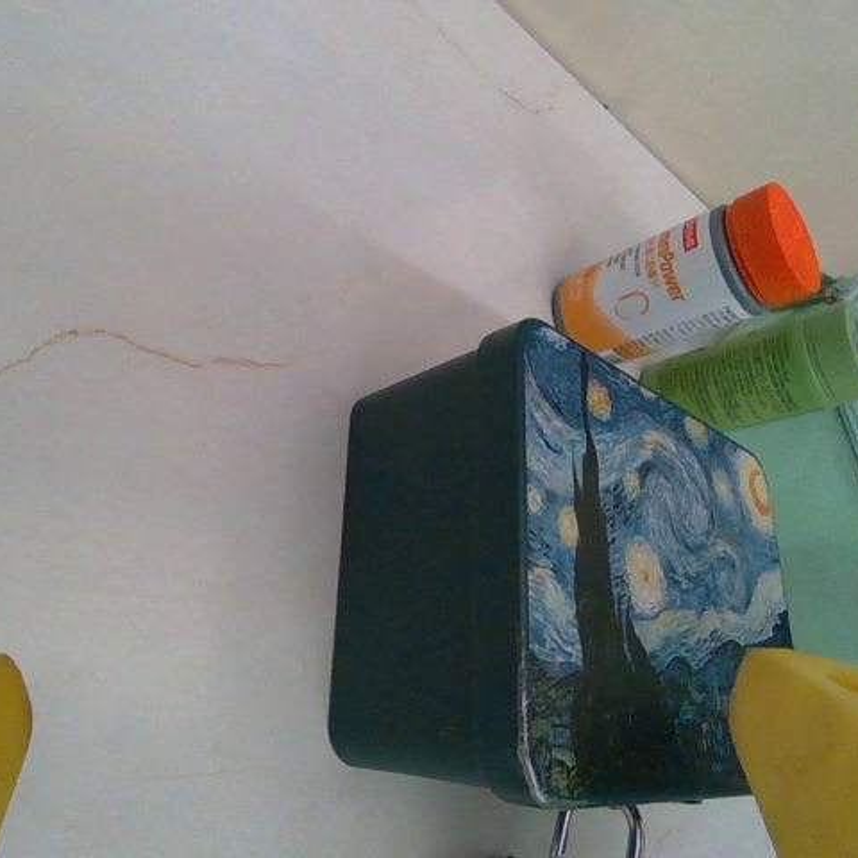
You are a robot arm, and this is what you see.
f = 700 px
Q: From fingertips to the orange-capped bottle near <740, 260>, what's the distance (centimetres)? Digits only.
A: 27.5
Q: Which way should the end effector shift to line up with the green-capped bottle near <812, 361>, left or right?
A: right
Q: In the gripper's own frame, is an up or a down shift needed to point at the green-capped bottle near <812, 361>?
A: down
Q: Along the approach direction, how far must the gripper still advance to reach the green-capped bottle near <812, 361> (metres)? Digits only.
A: 0.250
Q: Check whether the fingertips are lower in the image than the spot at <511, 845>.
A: no
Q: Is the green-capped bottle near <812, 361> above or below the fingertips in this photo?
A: above
